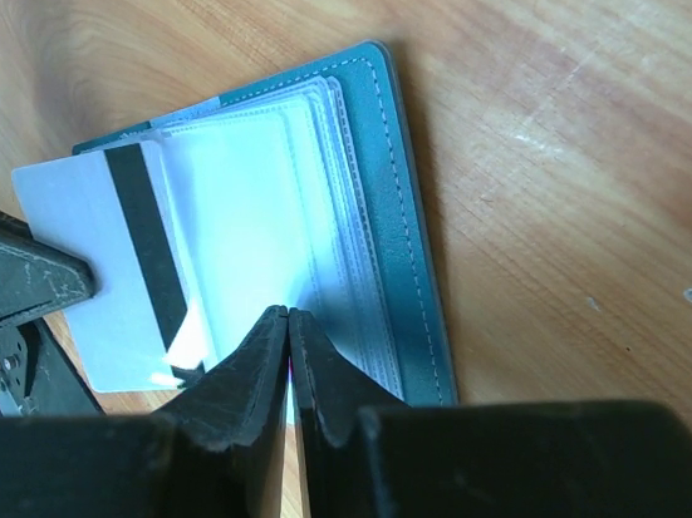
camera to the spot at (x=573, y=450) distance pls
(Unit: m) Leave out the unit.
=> 0.033
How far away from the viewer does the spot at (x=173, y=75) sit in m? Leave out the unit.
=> 0.171
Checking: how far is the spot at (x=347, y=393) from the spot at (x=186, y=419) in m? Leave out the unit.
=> 0.026
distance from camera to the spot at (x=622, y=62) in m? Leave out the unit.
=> 0.095
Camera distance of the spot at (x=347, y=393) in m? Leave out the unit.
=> 0.086
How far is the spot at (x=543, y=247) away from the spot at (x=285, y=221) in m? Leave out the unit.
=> 0.065
